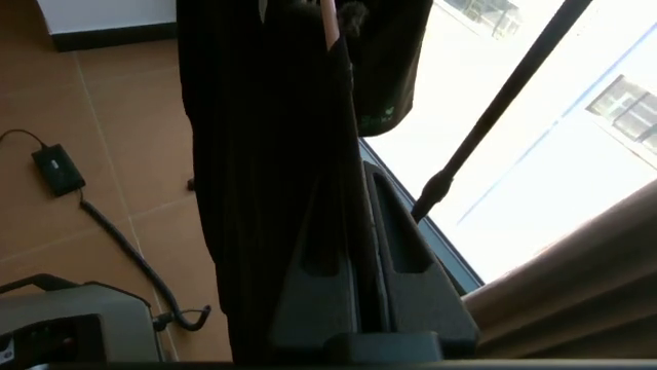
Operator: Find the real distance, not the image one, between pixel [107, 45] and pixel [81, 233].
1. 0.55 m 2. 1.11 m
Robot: 2.
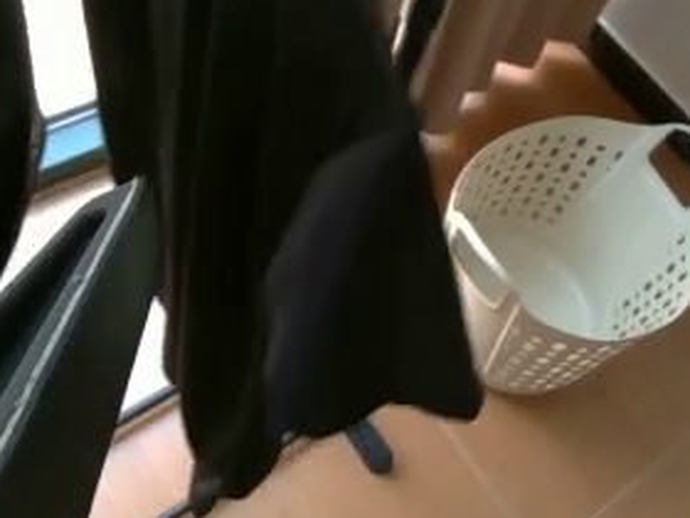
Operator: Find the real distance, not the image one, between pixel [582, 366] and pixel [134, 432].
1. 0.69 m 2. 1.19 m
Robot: 1.
